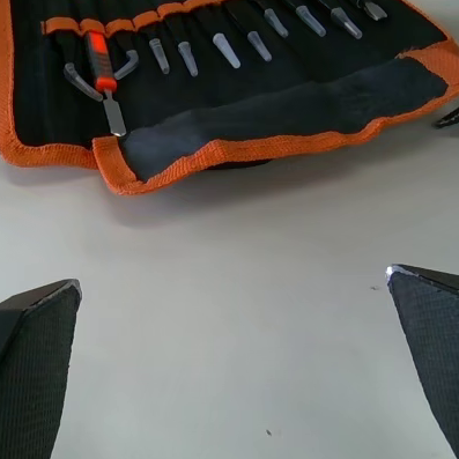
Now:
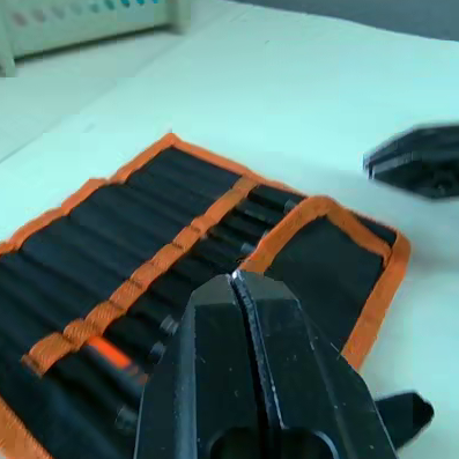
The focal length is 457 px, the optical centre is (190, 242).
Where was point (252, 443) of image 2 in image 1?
on the gripper
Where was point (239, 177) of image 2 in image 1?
out of view
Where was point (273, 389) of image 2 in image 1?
on the gripper
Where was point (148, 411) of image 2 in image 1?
on the gripper
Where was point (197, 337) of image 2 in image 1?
on the gripper
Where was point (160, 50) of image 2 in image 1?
out of view
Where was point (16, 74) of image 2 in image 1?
out of view
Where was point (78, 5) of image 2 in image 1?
out of view
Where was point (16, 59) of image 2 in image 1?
out of view
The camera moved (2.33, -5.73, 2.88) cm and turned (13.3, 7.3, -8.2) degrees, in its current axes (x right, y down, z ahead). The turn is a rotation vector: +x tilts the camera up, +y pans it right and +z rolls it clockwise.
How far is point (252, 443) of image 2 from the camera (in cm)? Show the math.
Same point in image 1: it moves with the camera, so can't triangulate
Estimated depth ≈ 5.7 cm
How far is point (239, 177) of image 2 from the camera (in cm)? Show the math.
Same point in image 1: out of view, so can't triangulate
Estimated depth ≈ 27.0 cm
